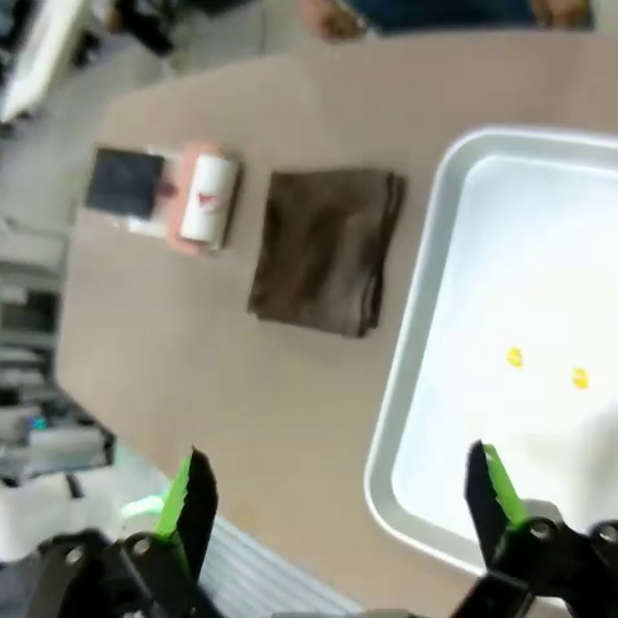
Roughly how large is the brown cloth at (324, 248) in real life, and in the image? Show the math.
Physical size ≈ 15.8 cm
Edge pixels: (309, 326), (340, 171)
Size in pixels = √((340 − 309)² + (326 − 171)²) = 158 px
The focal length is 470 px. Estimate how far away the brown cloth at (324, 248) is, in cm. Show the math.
Depth = focal length × physical size / size in pixels = 470 × 15.8 / 158 = 47.0 cm
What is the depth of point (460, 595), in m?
0.364
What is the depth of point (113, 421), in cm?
70.9
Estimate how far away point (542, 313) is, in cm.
34.6
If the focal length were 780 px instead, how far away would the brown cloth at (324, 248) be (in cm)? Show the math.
Depth = focal length × physical size / size in pixels = 780 × 15.8 / 158 = 78.0 cm
